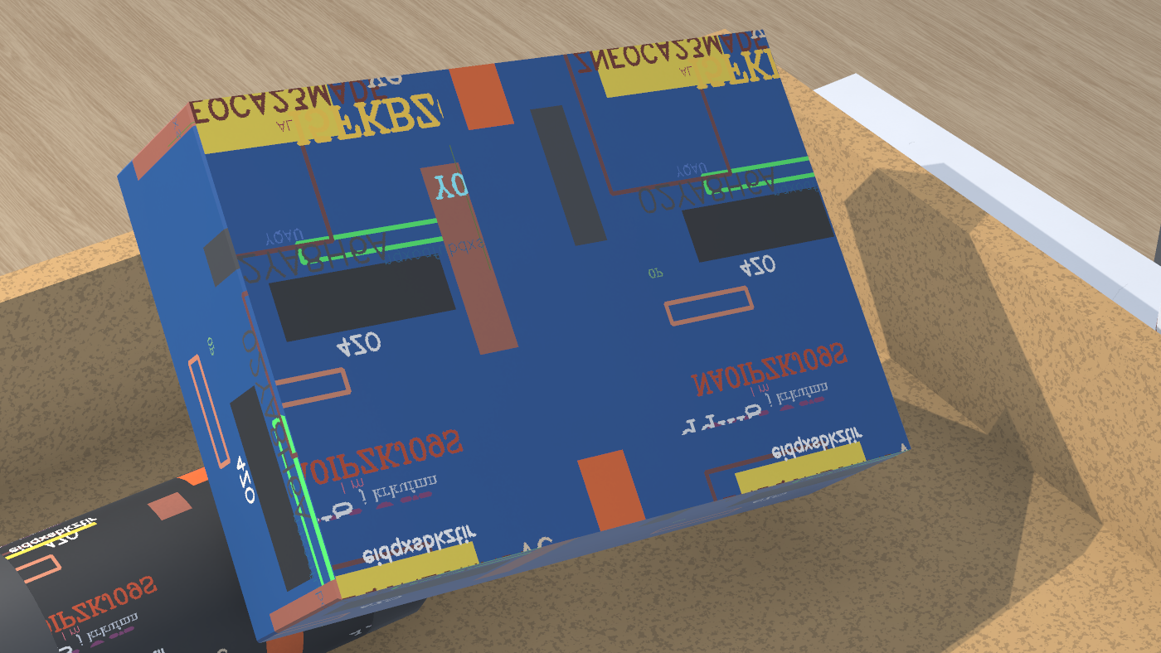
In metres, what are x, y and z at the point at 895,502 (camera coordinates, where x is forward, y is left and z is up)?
(0.821, -0.105, -0.059)

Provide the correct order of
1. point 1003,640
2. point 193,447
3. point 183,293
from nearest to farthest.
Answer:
1. point 183,293
2. point 1003,640
3. point 193,447

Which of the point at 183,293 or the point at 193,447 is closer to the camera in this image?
the point at 183,293

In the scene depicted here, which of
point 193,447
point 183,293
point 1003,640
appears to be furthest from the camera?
point 193,447

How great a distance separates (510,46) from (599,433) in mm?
2205

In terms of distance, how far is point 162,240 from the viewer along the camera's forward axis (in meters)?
0.699

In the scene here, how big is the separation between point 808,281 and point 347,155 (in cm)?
15.9

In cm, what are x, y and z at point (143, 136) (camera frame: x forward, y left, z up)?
(271.6, 48.2, 21.0)

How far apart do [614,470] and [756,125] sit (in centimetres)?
13.4

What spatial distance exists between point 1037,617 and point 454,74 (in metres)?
0.252

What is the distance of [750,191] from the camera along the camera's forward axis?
0.766 m

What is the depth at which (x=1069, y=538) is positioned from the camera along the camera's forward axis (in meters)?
0.808

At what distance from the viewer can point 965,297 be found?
834mm

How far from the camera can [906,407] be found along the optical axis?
2.827ft

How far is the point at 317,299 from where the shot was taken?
67.4 cm

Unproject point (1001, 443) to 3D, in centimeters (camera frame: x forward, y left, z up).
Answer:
(84.5, -14.5, -4.0)

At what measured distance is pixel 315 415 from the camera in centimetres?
66.3

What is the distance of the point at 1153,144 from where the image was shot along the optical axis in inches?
107.42

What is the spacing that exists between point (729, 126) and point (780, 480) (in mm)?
115

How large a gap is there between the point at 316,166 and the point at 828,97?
392 millimetres

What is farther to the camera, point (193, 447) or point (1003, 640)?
point (193, 447)

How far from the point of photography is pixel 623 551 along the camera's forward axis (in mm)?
800
